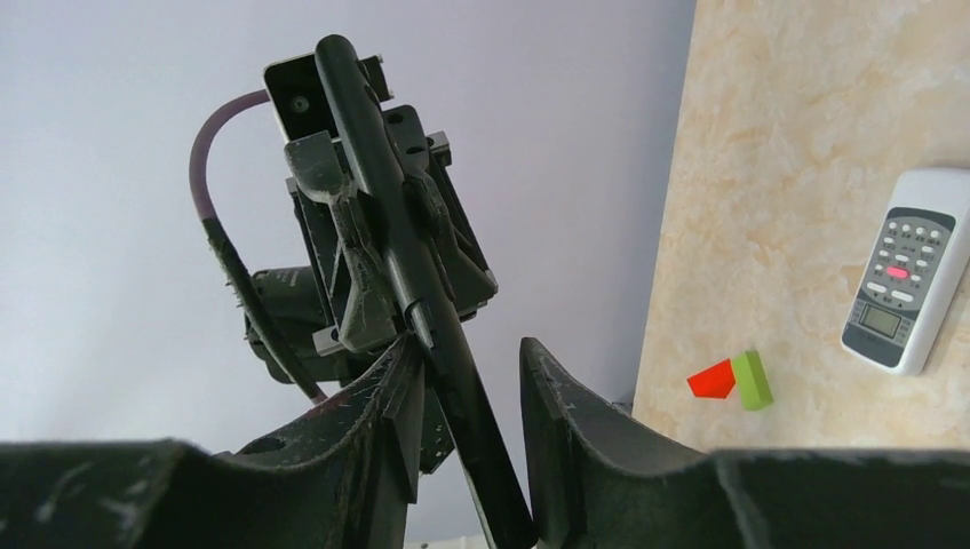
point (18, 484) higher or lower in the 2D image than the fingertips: Lower.
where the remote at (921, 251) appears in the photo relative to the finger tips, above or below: Above.
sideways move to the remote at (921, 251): 28.1 centimetres right.
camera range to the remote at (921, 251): 31.0 centimetres.
